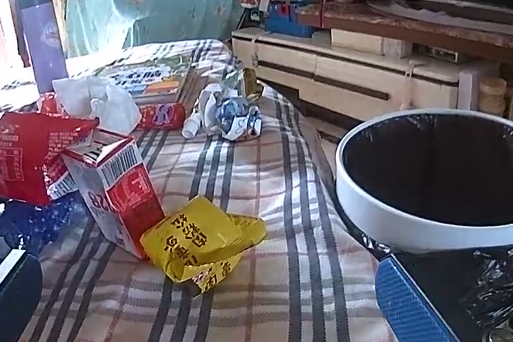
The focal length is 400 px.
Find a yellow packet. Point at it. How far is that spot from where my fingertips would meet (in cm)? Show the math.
Where the fingertips would meet: pixel (209, 249), depth: about 12.9 cm
Yellow packet: pixel (199, 244), depth: about 22.4 cm
Ahead = object depth - fingertip depth = 22.4 - 12.9 = 9.5 cm
Right of the fingertips: about -0.5 cm
Down from the fingertips: about 2.4 cm
Straight-line distance = sqrt(ahead^2 + right^2 + down^2) = sqrt(9.5^2 + (-0.5)^2 + 2.4^2) = 9.8 cm
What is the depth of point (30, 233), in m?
0.246
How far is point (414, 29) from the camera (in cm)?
108.2
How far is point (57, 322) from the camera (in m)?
0.219
